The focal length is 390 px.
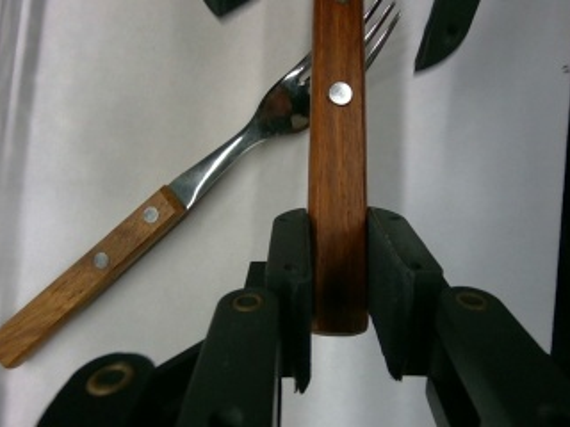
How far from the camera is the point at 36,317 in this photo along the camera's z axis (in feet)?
0.508

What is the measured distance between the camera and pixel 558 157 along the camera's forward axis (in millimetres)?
132

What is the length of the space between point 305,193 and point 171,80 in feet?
0.242

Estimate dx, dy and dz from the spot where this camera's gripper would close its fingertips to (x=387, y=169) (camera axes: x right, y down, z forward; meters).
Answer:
(0.023, -0.024, 0.031)

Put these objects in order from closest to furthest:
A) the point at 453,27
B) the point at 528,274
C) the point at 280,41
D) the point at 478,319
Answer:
the point at 478,319 < the point at 453,27 < the point at 528,274 < the point at 280,41

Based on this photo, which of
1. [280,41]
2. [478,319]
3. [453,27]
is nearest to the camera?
[478,319]

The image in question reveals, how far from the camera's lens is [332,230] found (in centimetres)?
8.5

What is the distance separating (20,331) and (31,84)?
10.6 cm

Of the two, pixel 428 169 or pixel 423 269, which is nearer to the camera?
pixel 423 269

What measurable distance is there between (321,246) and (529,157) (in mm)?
98

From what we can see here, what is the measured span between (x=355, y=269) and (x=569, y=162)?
4.75 inches

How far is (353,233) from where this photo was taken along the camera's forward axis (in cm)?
8.5

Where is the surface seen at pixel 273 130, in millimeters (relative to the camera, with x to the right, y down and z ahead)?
(-4, -31, 147)

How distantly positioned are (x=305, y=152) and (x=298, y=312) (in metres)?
0.092

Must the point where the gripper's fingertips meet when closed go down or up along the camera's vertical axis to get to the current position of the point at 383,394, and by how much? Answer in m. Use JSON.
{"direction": "down", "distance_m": 0.058}

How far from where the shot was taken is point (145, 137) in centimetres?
16.3

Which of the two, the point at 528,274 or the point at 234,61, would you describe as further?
the point at 234,61

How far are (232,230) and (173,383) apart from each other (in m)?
0.093

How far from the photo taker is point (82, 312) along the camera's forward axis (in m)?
0.163

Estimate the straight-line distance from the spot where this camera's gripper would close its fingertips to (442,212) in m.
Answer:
0.050

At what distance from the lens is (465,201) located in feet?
0.451

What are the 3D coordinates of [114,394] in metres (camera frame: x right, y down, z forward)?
(-0.023, 0.024, 0.052)

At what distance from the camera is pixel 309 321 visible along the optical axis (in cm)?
7.0

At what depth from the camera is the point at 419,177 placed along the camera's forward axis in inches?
5.56

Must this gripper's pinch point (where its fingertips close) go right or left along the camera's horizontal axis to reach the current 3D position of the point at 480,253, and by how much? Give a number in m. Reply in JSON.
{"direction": "right", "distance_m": 0.055}

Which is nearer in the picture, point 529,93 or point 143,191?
point 529,93

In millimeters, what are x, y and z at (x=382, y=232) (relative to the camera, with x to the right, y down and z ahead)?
(20, 4, 80)
